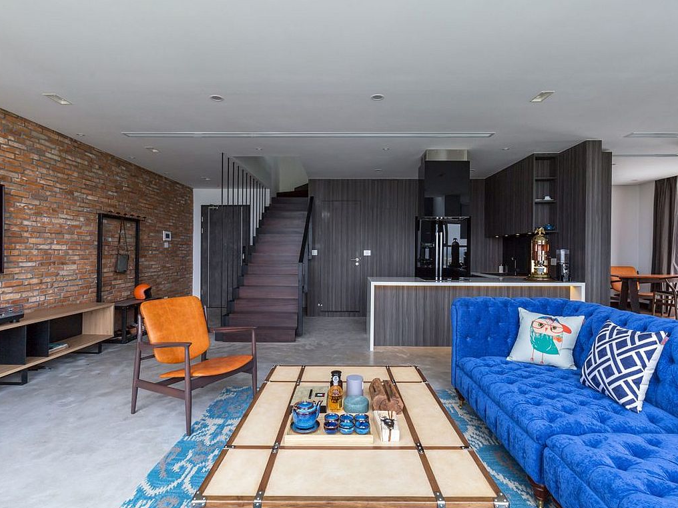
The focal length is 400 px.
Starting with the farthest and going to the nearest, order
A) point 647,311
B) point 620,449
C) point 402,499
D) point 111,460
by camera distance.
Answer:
point 647,311 > point 111,460 > point 620,449 > point 402,499

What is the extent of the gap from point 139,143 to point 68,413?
11.3 ft

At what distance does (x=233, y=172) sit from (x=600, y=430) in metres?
6.36

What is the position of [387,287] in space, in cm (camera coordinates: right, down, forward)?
(64, 44, 536)

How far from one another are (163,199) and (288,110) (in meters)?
4.47

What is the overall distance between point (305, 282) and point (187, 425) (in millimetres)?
4329

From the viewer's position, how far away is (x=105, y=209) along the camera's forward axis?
564cm

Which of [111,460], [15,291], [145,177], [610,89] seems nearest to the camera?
[111,460]

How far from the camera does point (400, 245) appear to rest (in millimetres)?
7969

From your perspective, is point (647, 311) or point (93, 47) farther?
point (647, 311)

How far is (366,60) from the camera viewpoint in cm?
296

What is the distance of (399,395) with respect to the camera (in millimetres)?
2146

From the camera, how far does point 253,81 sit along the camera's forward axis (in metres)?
3.33

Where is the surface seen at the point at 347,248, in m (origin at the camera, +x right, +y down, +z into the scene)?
(0.17, -0.11, 7.98)

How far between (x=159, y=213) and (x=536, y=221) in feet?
20.8

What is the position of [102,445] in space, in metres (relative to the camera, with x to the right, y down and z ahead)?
(-1.52, 1.23, 2.58)

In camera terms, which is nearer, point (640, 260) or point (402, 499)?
point (402, 499)

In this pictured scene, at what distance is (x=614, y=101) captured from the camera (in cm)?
370

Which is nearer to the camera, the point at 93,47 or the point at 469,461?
the point at 469,461

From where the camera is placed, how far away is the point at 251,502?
128 centimetres

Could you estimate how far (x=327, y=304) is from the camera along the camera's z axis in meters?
7.94

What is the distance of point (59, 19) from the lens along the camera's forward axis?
2.45 meters

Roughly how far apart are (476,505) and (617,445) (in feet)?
2.60
